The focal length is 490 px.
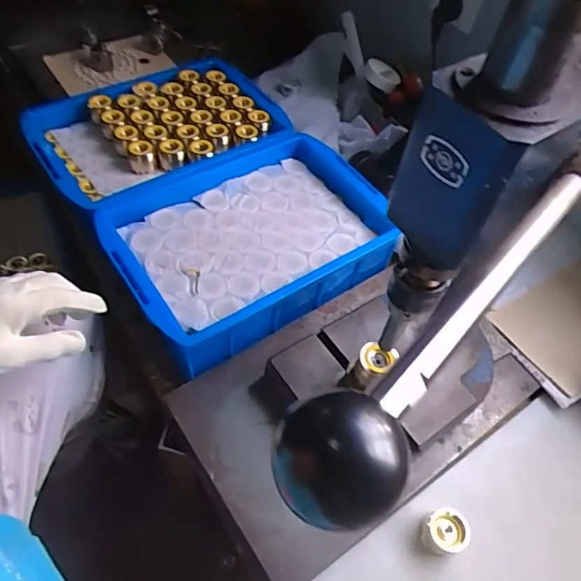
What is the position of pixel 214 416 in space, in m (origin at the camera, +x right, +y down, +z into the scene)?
(-0.086, 0.143, 0.558)

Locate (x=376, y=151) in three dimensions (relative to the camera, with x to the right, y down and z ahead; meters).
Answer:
(0.144, -0.232, 0.822)

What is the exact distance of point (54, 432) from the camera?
568mm

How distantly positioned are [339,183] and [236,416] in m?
0.375

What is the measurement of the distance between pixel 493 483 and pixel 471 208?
0.418 meters

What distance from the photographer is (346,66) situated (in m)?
0.894

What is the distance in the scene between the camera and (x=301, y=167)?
0.764 metres

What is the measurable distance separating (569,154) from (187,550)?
2.806ft

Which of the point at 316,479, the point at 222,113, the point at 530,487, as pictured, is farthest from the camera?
the point at 222,113

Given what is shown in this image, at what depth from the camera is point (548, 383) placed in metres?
0.631

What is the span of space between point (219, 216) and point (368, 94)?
0.360 metres

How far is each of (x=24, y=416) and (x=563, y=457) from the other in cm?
62.2

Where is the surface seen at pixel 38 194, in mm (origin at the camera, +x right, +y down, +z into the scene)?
(-567, -217, 1110)

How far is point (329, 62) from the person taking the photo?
2.961 feet

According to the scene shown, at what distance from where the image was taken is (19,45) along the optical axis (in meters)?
0.857

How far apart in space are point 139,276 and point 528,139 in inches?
17.42

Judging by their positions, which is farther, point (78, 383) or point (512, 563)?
point (78, 383)

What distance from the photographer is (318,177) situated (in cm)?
75.3

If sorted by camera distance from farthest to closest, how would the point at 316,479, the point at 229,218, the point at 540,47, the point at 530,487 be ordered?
the point at 229,218 > the point at 530,487 > the point at 540,47 > the point at 316,479

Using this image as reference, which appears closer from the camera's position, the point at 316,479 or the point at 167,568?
the point at 316,479

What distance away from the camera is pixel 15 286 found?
454 millimetres

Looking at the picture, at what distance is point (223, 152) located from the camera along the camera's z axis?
0.714 metres

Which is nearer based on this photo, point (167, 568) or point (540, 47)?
point (540, 47)
